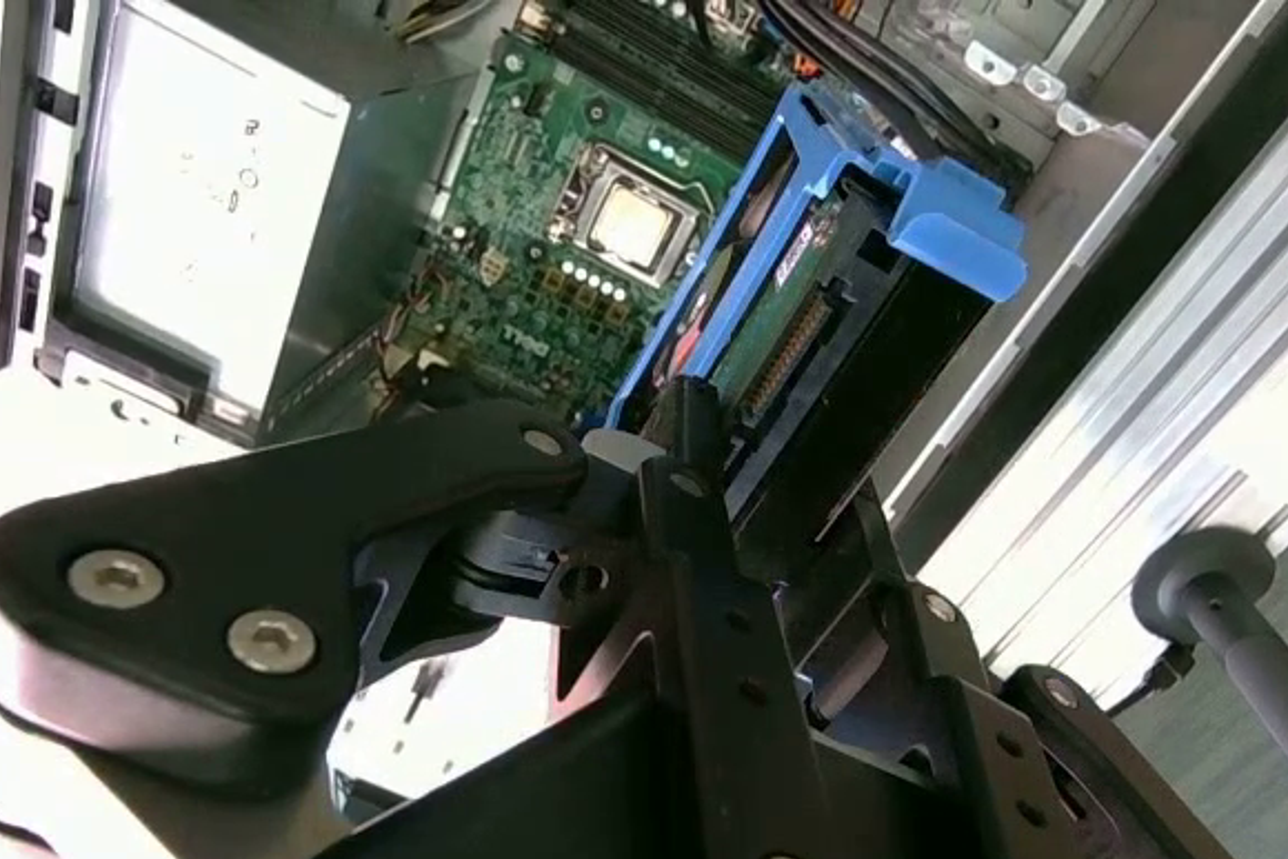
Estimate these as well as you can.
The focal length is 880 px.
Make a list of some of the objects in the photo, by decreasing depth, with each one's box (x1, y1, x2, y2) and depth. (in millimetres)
1. green motherboard: [398, 33, 742, 420]; 434 mm
2. silver CPU processor: [553, 142, 702, 289]; 429 mm

